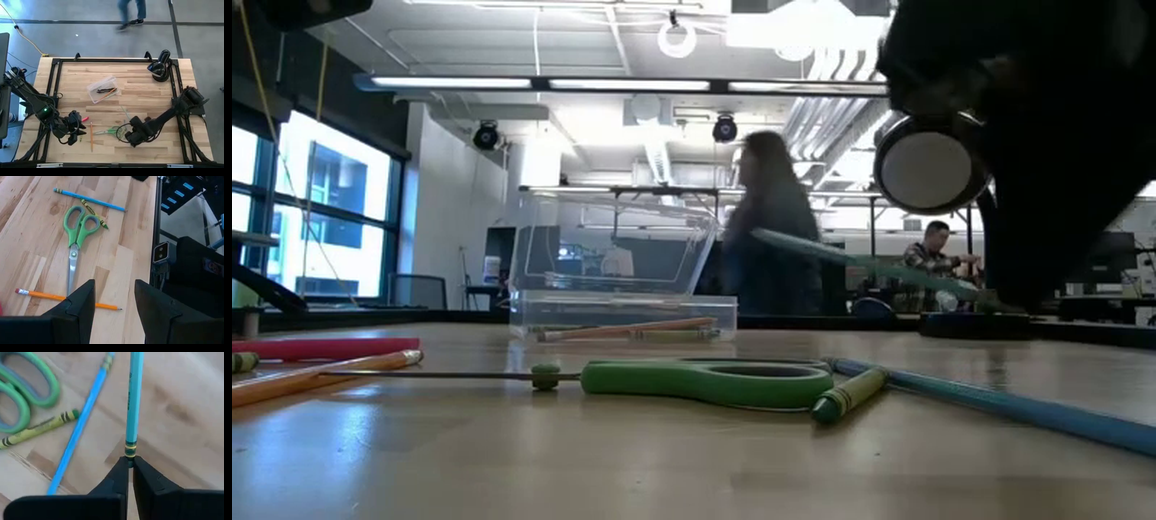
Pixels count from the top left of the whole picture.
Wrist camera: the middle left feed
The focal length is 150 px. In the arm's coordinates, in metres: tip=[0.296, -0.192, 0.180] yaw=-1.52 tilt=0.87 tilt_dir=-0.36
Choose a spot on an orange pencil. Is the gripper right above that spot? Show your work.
Orange pencil: pixel (48, 296)
Spot straight below the gripper: (65, 312)
Gap right in the image ~ -0.031 m
Gap up in the image ~ 0.025 m
Image right, in the arm's axes = (cos(yaw), sin(yaw)) = (cos(-1.52), sin(-1.52)) = (0.051, -0.999)
Image up, in the arm's axes = (-sin(yaw), cos(yaw)) = (0.999, 0.051)
Move = gap right * image right + gap up * image up = -0.031 * (0.051, -0.999) + 0.025 * (0.999, 0.051) = (0.023, 0.032) m
New position = tip + move = (0.296, -0.192) + (0.023, 0.032) = (0.319, -0.160) m
Distance to move = sqrt(0.023**2 + 0.032**2) = 0.039 m
Lined up (within 0.02 m)? 0.039 >= 0.02, so no
